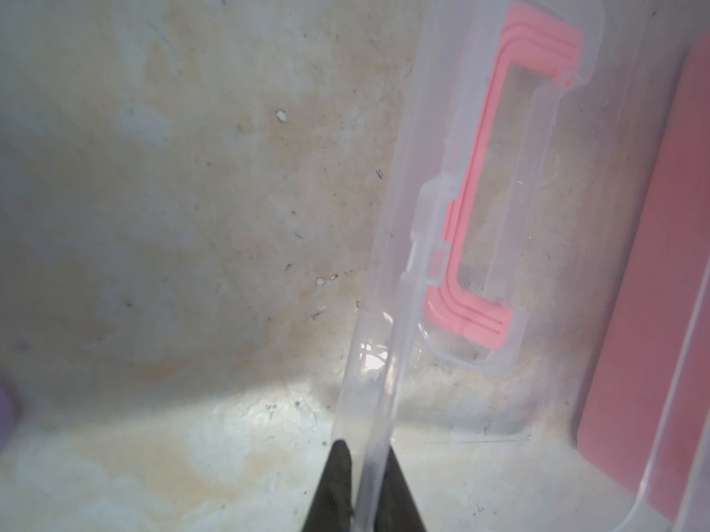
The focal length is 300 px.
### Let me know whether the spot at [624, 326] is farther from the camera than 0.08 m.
yes

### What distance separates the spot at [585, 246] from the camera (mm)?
168 mm

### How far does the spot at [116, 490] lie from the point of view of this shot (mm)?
110 mm

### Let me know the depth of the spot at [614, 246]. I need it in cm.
17.6 cm

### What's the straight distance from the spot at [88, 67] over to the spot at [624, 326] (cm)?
27.5 cm

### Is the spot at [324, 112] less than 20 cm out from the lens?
yes

